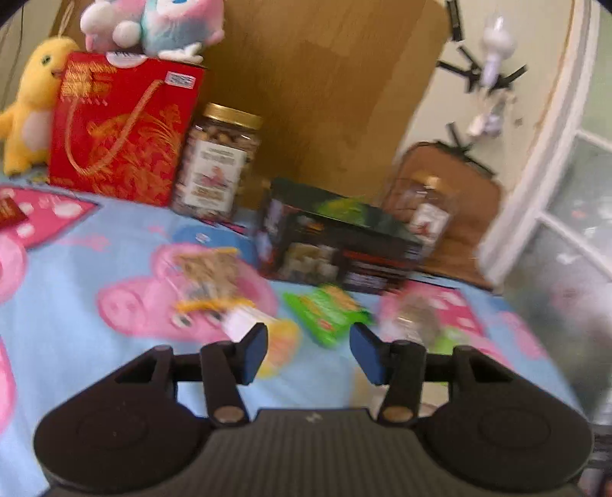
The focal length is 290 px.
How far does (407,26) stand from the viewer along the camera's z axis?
14.77 inches

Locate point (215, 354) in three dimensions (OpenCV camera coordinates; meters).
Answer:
(-0.032, 0.030, 0.087)

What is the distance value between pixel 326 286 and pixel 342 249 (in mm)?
44

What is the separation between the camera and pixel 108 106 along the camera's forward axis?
0.246 meters

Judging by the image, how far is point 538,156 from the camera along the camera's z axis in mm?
568

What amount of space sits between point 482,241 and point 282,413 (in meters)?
0.833

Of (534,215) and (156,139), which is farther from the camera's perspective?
(534,215)

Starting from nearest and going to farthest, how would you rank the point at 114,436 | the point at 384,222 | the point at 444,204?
the point at 114,436 → the point at 384,222 → the point at 444,204

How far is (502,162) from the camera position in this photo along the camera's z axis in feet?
1.951

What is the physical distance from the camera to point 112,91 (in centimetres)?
23.8

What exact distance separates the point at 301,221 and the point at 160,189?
0.212 metres

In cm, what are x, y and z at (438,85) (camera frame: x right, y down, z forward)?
(25.9, -36.6, 46.3)

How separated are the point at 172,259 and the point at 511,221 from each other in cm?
80.9

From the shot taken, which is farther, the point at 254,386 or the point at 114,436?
the point at 254,386

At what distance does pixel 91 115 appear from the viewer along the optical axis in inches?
9.55

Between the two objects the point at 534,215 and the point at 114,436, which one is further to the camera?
the point at 534,215

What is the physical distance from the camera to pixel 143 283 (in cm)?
21.9

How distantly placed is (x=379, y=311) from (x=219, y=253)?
195 millimetres

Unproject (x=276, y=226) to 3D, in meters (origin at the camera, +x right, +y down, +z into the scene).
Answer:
(-0.037, -0.036, 0.282)

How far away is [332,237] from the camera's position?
301mm

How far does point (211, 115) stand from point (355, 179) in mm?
322

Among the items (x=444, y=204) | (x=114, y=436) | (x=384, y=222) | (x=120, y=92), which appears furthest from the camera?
(x=444, y=204)

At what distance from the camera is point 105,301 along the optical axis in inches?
7.15
